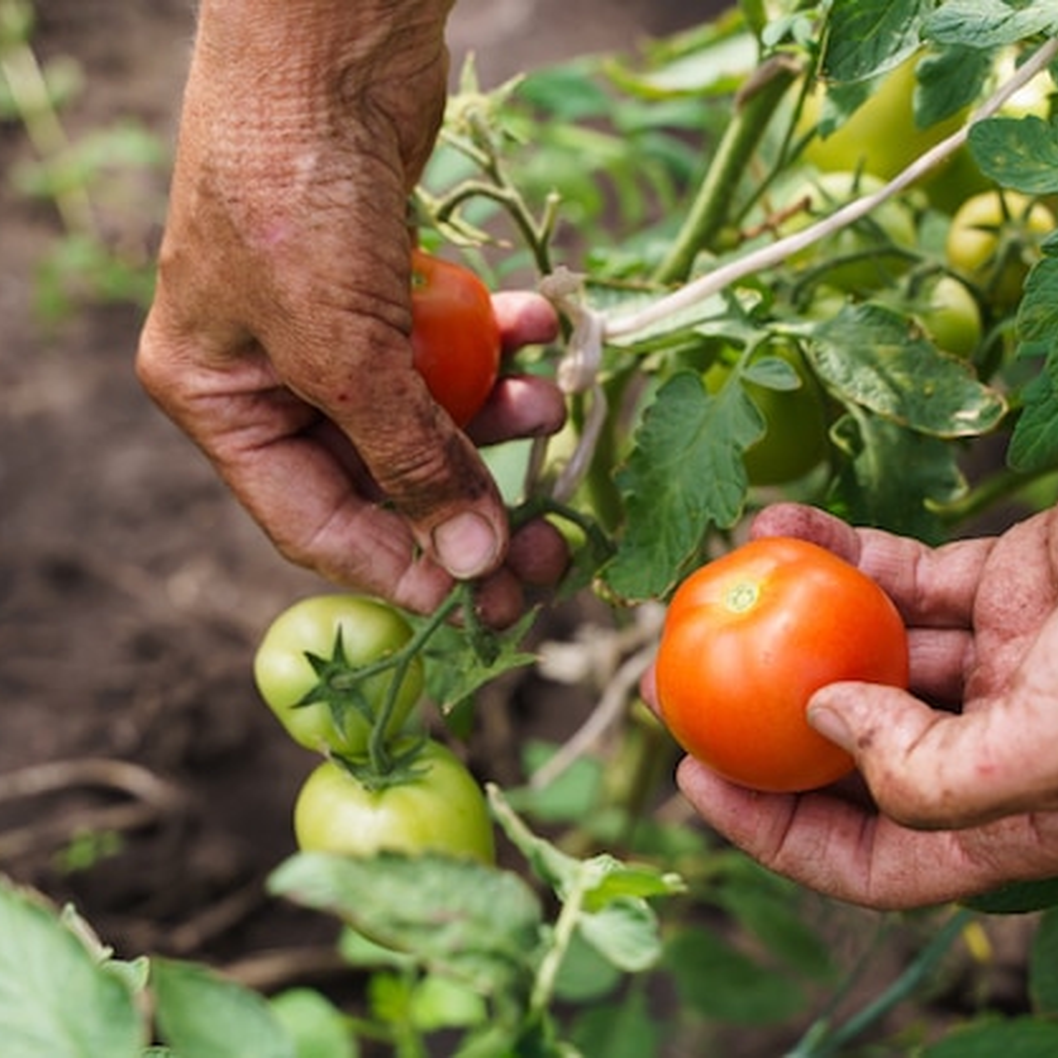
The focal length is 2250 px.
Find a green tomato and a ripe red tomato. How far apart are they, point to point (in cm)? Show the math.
Green tomato: pixel (396, 811), depth: about 62.6 cm
Ripe red tomato: pixel (770, 659), depth: about 57.0 cm
Gap across the image: about 10.9 cm
Depth gap = 62.6 - 57.0 = 5.6 cm
Straight-line distance = sqrt(gap across the image^2 + depth gap^2) = sqrt(10.9^2 + 5.6^2) = 12.3 cm
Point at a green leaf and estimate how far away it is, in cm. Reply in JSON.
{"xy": [426, 909], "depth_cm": 47.8}
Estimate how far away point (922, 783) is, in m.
0.526
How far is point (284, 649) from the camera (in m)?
0.651
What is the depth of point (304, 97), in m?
0.602
